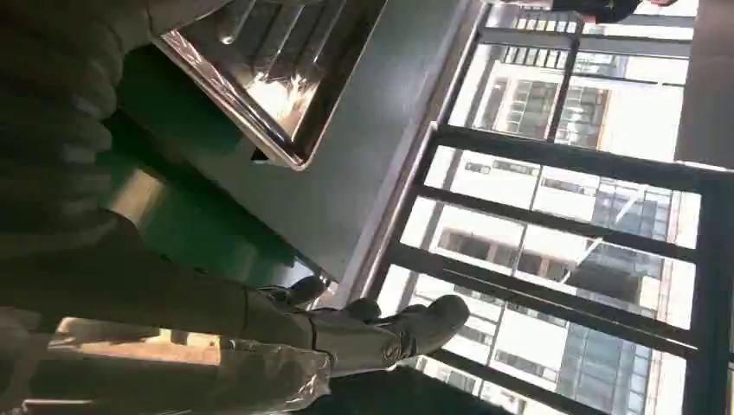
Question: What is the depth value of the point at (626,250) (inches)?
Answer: 94.2 in.

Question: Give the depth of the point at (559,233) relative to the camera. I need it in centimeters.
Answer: 257.8 cm.

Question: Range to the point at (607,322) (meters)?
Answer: 2.240 m.

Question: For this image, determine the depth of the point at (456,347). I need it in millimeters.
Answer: 2458 mm.

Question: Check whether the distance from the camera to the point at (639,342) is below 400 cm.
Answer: Yes.

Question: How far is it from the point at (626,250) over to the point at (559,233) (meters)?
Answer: 0.399 m.

